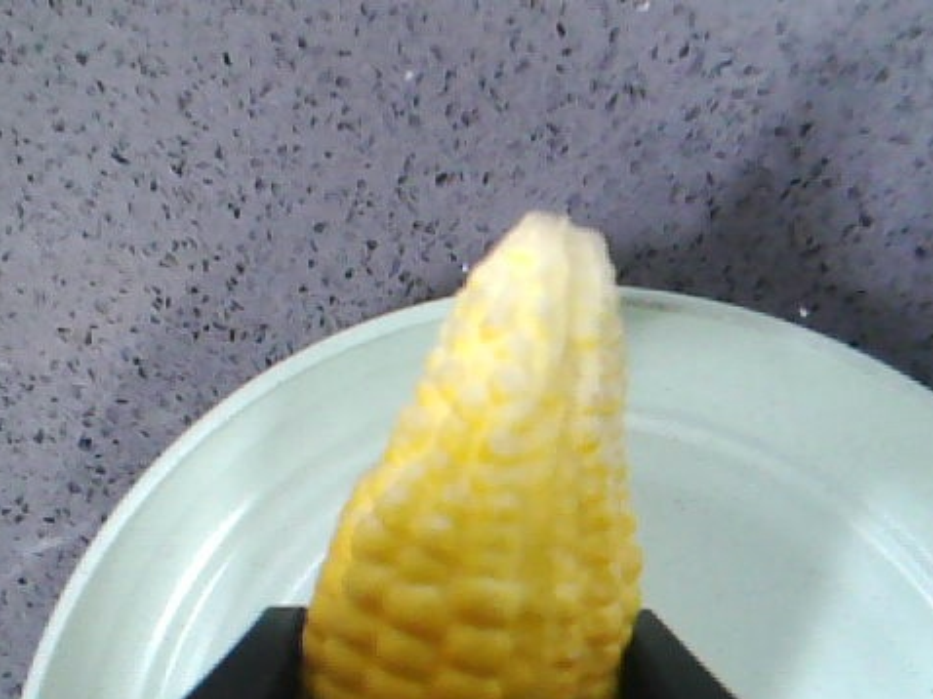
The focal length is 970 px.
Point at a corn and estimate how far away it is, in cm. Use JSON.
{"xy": [477, 600], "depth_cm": 9.9}
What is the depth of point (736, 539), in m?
0.17
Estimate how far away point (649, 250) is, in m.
0.18
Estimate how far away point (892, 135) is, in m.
0.17
